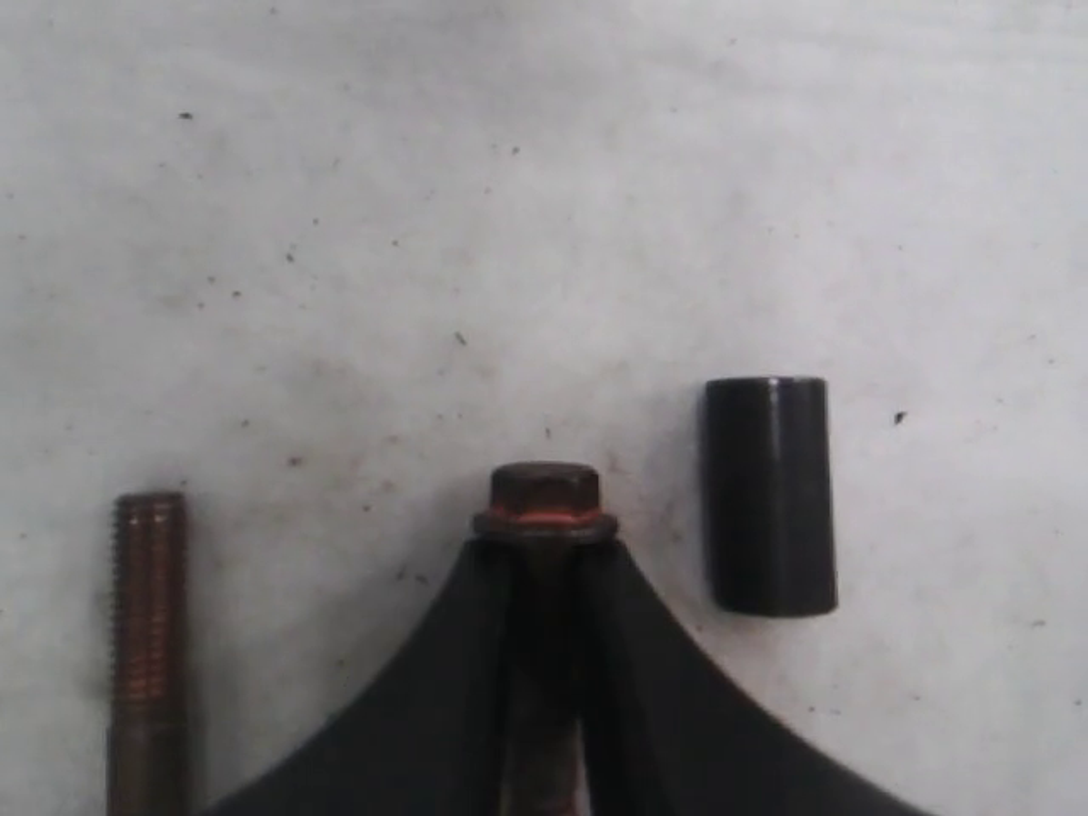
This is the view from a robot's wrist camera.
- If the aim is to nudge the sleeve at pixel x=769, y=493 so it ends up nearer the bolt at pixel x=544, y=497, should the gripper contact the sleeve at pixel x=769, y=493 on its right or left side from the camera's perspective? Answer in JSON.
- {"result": "right"}
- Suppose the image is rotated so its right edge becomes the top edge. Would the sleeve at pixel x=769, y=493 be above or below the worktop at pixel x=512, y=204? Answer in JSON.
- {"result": "above"}
